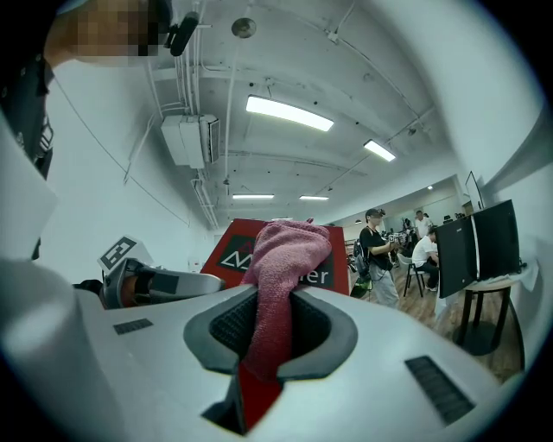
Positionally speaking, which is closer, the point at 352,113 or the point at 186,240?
the point at 352,113

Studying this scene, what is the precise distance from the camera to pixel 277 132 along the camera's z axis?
2.299 m

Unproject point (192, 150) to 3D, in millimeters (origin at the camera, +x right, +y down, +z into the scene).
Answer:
(-1299, -1086, 1713)

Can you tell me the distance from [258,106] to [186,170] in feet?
8.799

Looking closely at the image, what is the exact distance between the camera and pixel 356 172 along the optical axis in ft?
12.263

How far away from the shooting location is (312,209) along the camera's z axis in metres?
6.524

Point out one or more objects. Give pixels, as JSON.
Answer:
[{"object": "cloth", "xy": [281, 276]}, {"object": "book", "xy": [226, 251]}]

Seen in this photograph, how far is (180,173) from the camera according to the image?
2.585 m

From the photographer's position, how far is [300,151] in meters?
2.903

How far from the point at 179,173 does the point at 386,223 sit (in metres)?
8.341

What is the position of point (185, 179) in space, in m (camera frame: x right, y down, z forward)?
(-2.347, -1.041, 2.957)

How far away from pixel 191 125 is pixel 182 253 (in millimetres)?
2673

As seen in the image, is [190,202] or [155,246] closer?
[155,246]

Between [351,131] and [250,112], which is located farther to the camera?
[351,131]

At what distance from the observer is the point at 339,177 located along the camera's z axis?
370.4cm

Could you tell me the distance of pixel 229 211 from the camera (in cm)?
578.1

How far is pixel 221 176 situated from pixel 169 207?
1.852 meters

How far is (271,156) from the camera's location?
2.921 m
